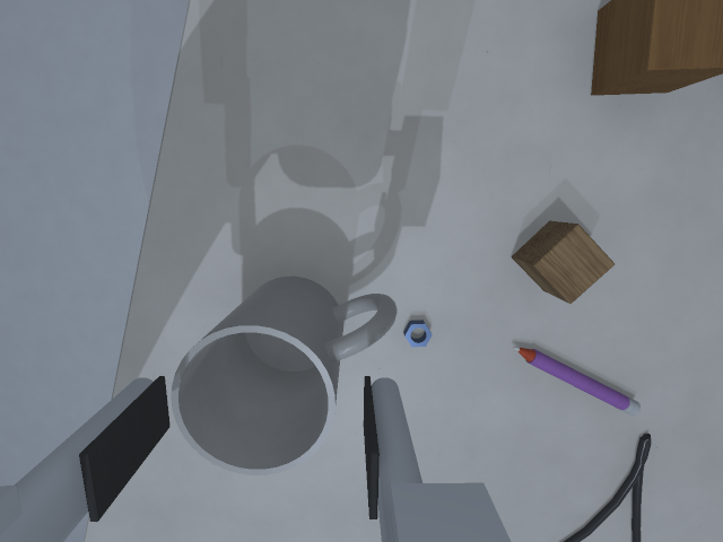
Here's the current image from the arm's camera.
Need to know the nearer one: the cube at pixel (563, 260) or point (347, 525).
The cube at pixel (563, 260)

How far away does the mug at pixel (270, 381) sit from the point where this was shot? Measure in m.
Approx. 0.237 meters

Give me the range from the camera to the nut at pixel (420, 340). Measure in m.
Approx. 0.251 meters

